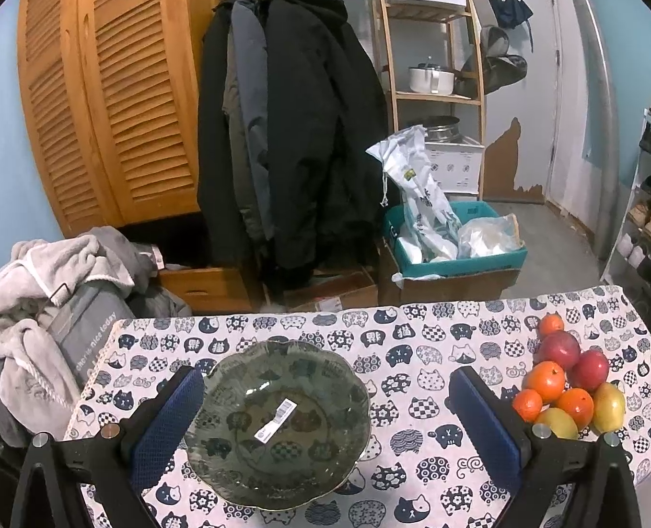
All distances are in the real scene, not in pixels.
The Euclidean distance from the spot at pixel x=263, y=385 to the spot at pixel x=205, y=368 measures 10 centimeters.
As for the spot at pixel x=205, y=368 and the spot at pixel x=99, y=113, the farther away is the spot at pixel x=99, y=113.
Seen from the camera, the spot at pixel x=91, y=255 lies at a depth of 49 centimeters.
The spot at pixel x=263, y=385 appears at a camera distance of 41 centimeters.
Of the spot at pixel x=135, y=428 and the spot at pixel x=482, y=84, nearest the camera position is the spot at pixel x=135, y=428.
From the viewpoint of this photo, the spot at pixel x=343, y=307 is 86 centimeters away.
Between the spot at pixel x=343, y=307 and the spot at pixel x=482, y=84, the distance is 82 centimeters.
